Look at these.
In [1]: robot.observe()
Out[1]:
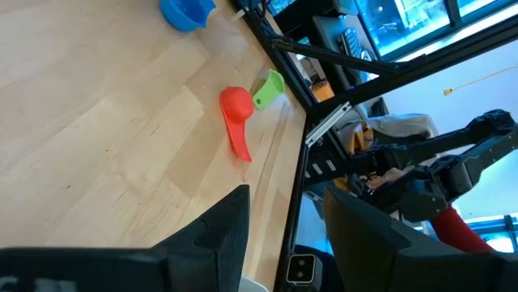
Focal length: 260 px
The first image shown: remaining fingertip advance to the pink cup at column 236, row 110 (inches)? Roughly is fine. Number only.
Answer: 13
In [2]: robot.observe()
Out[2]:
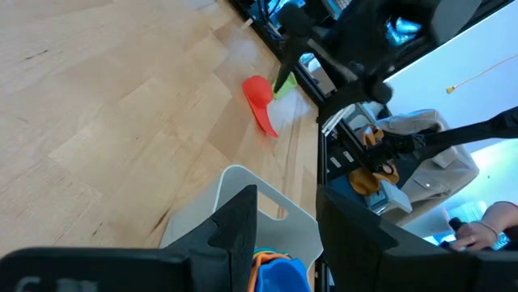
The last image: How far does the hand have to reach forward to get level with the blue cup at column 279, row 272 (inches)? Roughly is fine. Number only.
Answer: 3
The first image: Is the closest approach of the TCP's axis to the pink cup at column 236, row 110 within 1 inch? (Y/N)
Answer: N
